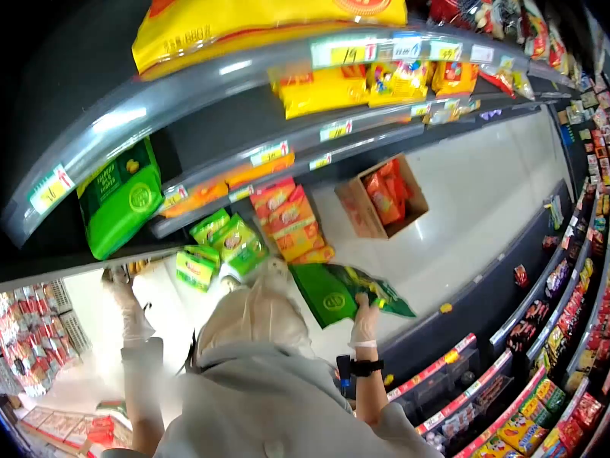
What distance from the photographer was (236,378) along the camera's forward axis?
0.988 ft

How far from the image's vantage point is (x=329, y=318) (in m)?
0.499

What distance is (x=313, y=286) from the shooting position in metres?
0.575

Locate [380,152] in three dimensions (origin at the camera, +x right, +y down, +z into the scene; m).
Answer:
(0.438, -0.443, 1.258)

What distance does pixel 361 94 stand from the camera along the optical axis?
1.502 feet

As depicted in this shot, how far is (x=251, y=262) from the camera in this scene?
1.196 m

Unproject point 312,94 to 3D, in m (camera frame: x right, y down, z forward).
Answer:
(0.016, -0.282, 0.437)

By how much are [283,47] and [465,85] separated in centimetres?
68.8

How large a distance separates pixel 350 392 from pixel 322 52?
59.6 cm

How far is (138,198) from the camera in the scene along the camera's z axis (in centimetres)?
35.3

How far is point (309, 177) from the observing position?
1.217m

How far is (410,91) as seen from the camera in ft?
1.583

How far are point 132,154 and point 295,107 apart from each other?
1.161 ft

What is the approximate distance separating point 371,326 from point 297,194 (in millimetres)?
826

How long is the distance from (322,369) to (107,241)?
19.10 inches

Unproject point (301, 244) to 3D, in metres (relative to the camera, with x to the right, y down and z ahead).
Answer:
(-0.016, 0.079, 1.194)

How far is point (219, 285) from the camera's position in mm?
1182

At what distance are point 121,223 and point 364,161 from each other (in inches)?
45.34
